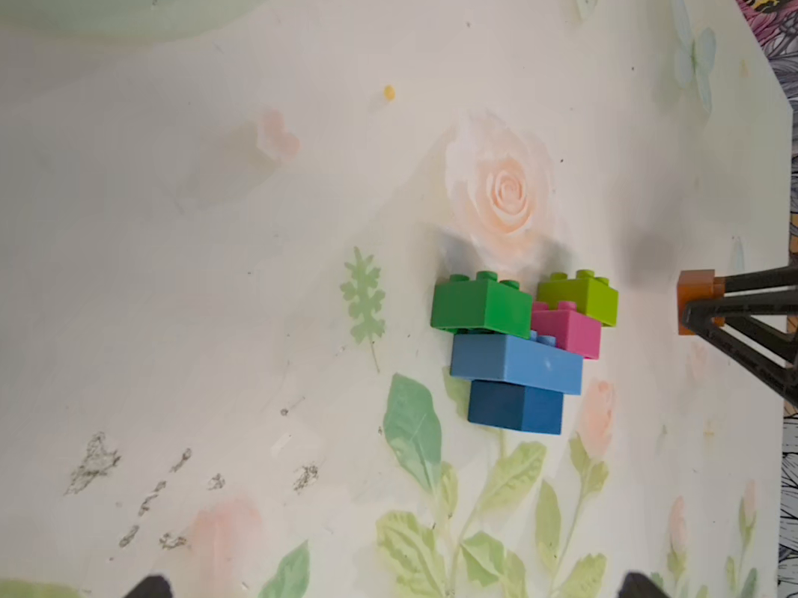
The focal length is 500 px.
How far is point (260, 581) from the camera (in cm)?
17.7
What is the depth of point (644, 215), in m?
0.382
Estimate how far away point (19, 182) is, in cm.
13.5
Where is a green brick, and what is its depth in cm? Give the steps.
Pixel: (487, 305)
Endpoints: (434, 298), (532, 306)
Size in pixels = √((532 − 434)² + (306 − 298)²) = 98 px
True size ≈ 4.4 cm
Depth = focal length × true size / size in pixels = 500 × 4.4 / 98 = 22.4 cm
